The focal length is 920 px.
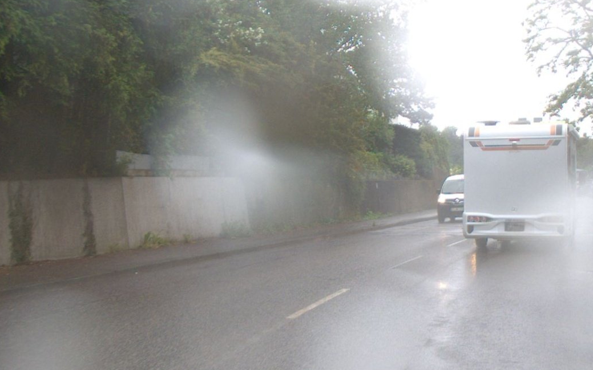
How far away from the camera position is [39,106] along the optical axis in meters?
16.1

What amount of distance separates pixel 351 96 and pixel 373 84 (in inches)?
135

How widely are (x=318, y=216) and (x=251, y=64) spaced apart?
6912mm

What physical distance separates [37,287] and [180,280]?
7.80ft

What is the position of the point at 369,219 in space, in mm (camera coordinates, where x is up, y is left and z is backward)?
(-1209, -2701, -34088)

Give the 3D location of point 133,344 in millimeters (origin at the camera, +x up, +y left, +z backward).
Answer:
(-1425, 1528, -8855)

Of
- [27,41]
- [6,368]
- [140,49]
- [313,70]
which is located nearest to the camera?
[6,368]

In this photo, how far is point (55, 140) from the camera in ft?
56.3

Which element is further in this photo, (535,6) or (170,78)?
(535,6)

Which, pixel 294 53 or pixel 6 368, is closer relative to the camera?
pixel 6 368

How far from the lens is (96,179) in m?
18.5

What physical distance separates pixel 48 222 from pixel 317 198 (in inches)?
615

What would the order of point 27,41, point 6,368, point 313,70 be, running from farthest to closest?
point 313,70 → point 27,41 → point 6,368

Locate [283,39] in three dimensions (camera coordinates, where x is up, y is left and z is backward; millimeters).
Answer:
(4391, 412, -29181)

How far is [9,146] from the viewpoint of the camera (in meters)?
15.9

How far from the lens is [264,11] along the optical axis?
29.2 metres

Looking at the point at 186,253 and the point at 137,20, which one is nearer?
the point at 137,20

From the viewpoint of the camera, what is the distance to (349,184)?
35210mm

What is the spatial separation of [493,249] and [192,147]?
27.4ft

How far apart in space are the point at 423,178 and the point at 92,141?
1225 inches

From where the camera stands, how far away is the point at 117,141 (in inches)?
752

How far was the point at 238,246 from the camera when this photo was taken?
1976 centimetres

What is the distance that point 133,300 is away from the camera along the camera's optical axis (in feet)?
39.3
